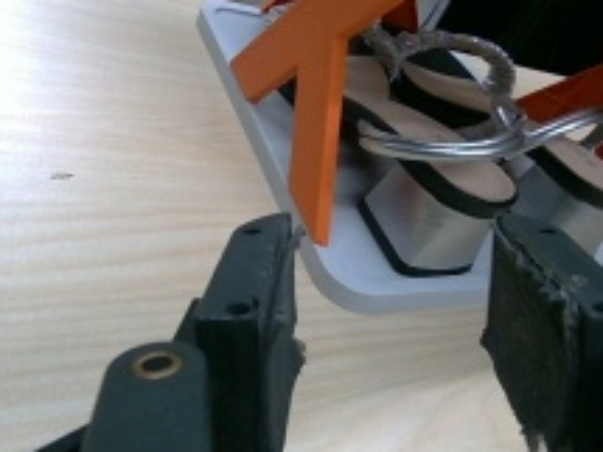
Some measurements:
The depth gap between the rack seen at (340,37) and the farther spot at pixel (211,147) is 2.3 inches.
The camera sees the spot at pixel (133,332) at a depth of 8.7 inches.
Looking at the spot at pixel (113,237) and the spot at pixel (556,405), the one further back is the spot at pixel (113,237).
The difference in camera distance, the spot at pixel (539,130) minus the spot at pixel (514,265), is 8.4 inches.
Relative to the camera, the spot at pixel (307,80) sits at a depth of 11.1 inches.
